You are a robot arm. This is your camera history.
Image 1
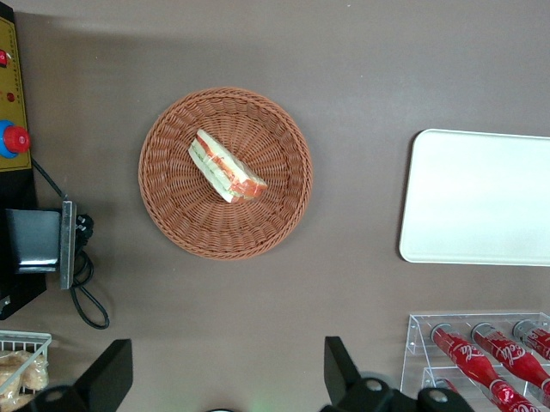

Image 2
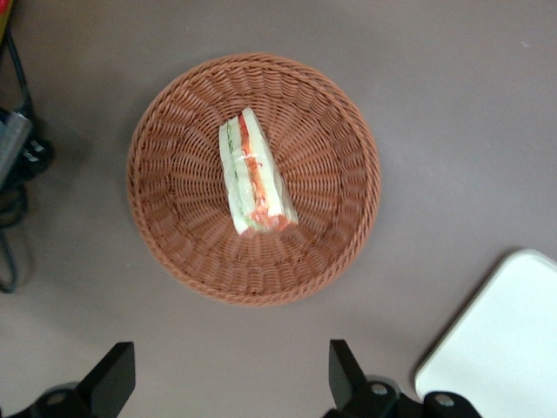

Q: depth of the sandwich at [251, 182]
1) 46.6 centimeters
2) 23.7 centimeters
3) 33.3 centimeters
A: 3) 33.3 centimeters
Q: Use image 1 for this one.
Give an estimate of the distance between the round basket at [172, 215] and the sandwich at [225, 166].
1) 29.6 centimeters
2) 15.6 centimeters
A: 2) 15.6 centimeters
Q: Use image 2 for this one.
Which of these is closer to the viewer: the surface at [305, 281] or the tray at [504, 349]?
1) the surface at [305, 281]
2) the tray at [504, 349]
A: 1) the surface at [305, 281]
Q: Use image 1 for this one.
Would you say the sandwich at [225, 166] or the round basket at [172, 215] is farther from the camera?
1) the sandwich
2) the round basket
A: 2) the round basket
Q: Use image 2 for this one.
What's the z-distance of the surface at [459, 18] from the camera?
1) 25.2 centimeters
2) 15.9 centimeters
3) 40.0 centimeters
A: 3) 40.0 centimeters
